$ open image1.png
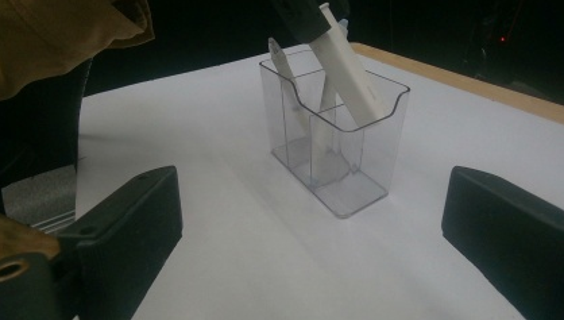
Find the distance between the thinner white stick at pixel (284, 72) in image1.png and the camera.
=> About 242mm.
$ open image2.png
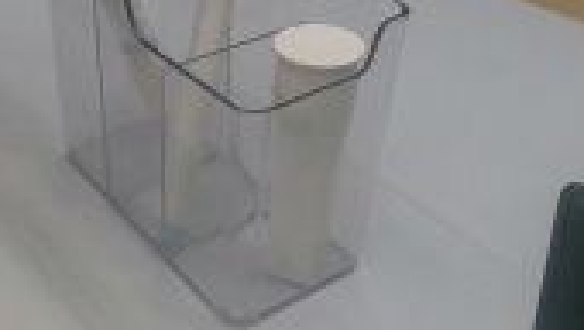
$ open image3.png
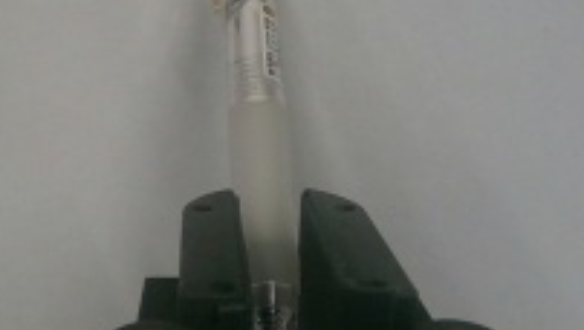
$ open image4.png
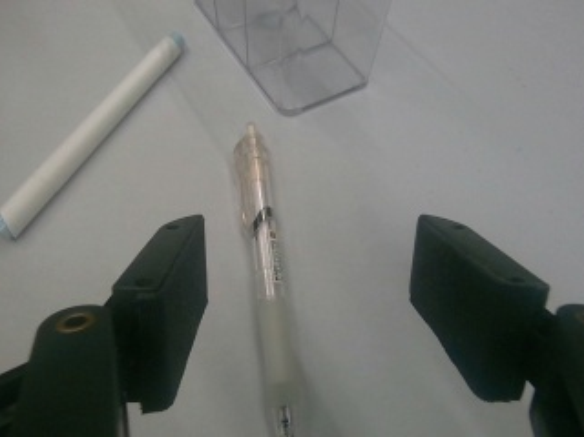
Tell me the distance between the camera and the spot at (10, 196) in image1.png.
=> About 1192mm.
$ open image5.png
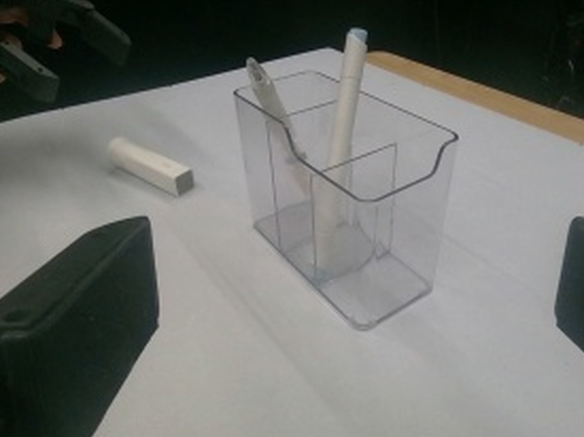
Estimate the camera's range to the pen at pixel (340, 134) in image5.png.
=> About 267mm.
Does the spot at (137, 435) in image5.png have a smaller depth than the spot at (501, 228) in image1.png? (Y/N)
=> N.
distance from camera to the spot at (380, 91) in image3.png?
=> About 172mm.
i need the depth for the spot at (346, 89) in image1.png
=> About 205mm.
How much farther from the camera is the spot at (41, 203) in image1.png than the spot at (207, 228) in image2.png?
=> 1014mm.
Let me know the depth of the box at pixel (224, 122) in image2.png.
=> About 208mm.
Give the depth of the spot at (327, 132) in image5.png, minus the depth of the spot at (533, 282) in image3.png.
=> 119mm.
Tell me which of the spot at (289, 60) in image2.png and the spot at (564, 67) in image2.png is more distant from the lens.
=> The spot at (564, 67) in image2.png.
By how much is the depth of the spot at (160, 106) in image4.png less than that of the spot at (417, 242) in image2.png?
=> 87mm.
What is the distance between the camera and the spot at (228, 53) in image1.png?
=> About 997mm.
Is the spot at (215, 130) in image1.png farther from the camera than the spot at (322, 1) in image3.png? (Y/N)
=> Y.
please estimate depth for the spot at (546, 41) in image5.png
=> About 1425mm.
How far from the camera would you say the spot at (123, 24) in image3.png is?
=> About 164mm.
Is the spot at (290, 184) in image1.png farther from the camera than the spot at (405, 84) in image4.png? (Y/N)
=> Y.
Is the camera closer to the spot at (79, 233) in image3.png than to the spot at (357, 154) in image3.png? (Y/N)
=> Y.
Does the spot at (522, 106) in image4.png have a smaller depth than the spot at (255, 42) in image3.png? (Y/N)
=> N.
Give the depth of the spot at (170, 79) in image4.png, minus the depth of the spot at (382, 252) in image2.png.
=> -69mm.
